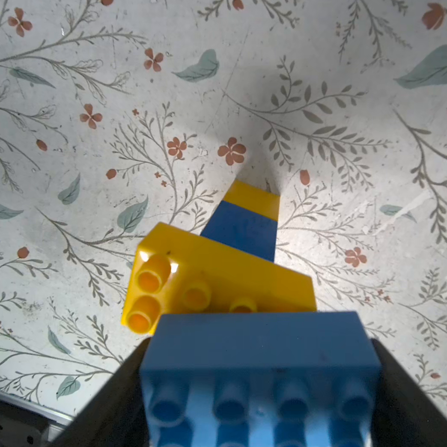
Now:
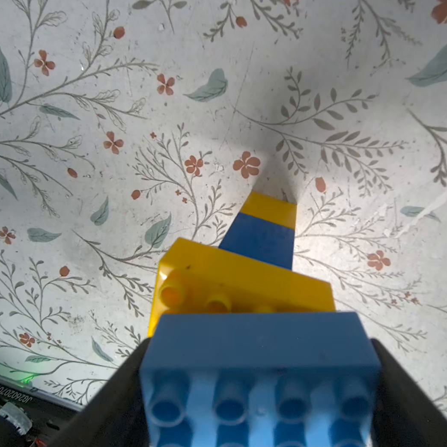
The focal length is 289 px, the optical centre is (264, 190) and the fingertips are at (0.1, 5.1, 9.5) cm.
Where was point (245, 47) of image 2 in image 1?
[240, 30]
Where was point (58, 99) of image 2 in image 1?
[32, 63]
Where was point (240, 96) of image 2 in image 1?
[231, 80]
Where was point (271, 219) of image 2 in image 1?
[254, 209]
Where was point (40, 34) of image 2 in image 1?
out of view
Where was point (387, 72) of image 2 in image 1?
[377, 70]
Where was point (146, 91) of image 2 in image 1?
[132, 65]
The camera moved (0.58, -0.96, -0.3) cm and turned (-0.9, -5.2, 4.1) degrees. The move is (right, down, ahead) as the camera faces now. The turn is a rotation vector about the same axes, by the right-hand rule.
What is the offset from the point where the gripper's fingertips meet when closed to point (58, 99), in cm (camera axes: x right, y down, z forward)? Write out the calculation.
Same point in image 1: (32, 63)
Lens distortion: small, but non-square pixels can throw off triangulation
Estimated depth ~ 19.3 cm
Right of the camera ~ -13.8 cm
Down from the camera ~ -5.6 cm
From the fingertips = (right, down, depth) - fingertips = (-13.8, -5.6, 19.3) - (0.1, 5.1, 9.5) = (-13.9, -10.7, 9.8) cm
Is that point where the fingertips would close? no
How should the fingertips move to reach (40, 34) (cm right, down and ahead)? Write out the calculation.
Same point in image 1: out of view, so can't triangulate
Estimated depth ~ 18.2 cm
Right of the camera ~ -14.2 cm
Down from the camera ~ -9.2 cm
From the fingertips = (right, down, depth) - fingertips = (-14.2, -9.2, 18.2) - (0.1, 5.1, 9.5) = (-14.3, -14.3, 8.7) cm
Is that point where the fingertips would close? no
